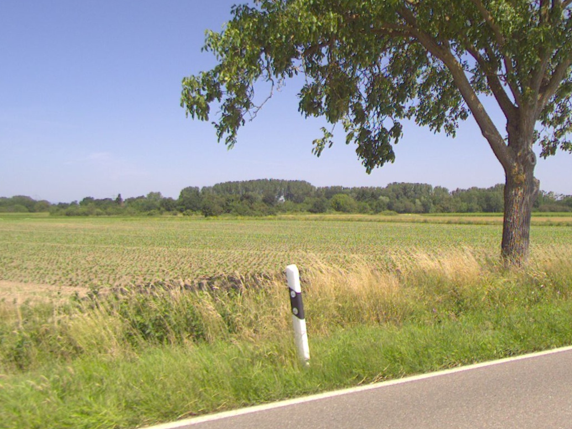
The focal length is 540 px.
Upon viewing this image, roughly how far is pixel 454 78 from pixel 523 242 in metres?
3.66

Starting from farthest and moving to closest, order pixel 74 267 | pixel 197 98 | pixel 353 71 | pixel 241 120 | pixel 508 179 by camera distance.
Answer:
pixel 74 267, pixel 353 71, pixel 508 179, pixel 241 120, pixel 197 98

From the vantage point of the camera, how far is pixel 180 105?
29.3 feet

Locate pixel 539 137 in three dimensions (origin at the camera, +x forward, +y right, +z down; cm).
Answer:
(1423, 686, -199)

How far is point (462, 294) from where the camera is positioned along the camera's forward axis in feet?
26.1

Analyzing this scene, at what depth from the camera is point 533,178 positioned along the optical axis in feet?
37.2

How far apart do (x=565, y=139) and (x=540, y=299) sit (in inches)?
342

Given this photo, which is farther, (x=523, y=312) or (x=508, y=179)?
(x=508, y=179)

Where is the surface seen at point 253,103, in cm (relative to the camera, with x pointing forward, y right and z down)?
(850, -49, -167)

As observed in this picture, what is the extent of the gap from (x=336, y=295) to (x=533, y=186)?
6017 millimetres

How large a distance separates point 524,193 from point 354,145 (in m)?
3.77

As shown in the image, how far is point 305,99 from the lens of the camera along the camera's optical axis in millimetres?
12162

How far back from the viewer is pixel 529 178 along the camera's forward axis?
11.3 m

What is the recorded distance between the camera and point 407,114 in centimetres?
1659

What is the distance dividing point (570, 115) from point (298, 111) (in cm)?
888

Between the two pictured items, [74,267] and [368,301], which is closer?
[368,301]

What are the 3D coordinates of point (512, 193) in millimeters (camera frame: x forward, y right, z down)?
(11307, 4833, -439)

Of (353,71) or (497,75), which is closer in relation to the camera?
(497,75)

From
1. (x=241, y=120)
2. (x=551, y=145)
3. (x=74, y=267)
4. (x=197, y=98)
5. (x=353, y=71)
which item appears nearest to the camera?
(x=197, y=98)

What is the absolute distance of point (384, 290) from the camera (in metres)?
7.44

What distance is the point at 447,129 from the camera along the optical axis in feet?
38.1

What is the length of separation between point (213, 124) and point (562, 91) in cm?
1077

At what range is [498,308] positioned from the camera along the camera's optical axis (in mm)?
7646
